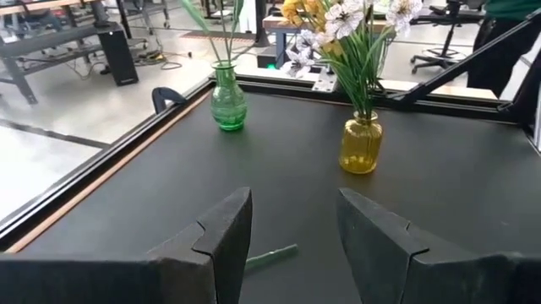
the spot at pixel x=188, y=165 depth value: 500 mm
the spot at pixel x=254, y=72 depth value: 846 mm
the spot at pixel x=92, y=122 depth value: 2741 mm
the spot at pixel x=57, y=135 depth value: 2547 mm
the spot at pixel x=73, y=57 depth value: 3585 mm
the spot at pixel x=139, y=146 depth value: 555 mm
